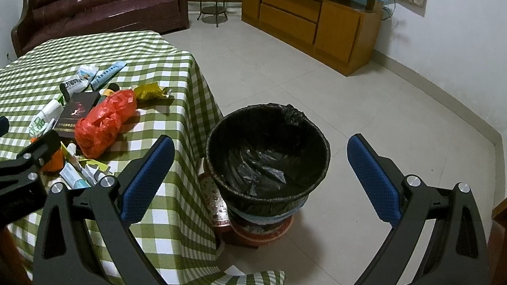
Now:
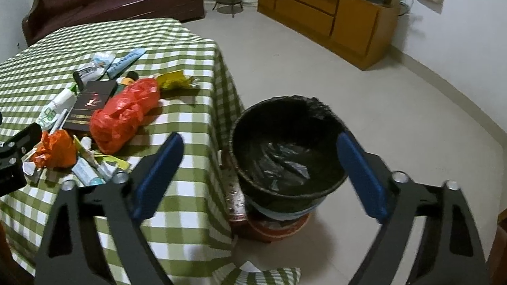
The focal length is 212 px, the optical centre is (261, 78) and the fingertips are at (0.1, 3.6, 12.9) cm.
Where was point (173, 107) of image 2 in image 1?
[149, 116]
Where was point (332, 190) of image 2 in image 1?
[306, 193]
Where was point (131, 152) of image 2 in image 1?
[111, 157]
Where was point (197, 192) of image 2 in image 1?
[167, 192]
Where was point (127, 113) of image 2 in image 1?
[106, 121]
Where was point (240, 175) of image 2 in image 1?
[216, 180]
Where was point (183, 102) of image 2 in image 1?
[158, 111]
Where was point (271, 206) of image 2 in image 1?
[249, 210]
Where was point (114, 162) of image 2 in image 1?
[95, 165]
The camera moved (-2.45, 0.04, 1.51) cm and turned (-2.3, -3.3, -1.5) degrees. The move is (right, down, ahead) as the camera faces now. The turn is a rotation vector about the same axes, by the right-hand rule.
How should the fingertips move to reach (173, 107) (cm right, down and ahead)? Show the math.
Match in image 1: (149, 116)
Lens distortion: too large to triangulate
Estimated depth ~ 22.1 cm
Right of the camera ~ -9.9 cm
Down from the camera ~ 3.3 cm
Offset = (right, down, depth) - fingertips = (-9.9, 3.3, 22.1) - (0.1, 3.6, 12.9) = (-10.0, -0.3, 9.2) cm
Would the fingertips close on that exact spot? no
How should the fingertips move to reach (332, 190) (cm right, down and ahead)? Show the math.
Match in image 1: (306, 193)
Lens distortion: too large to triangulate
Estimated depth ~ 26.1 cm
Right of the camera ~ 10.3 cm
Down from the camera ~ 16.0 cm
Offset = (right, down, depth) - fingertips = (10.3, 16.0, 26.1) - (0.1, 3.6, 12.9) = (10.2, 12.4, 13.2) cm
Would the fingertips close on that exact spot? no
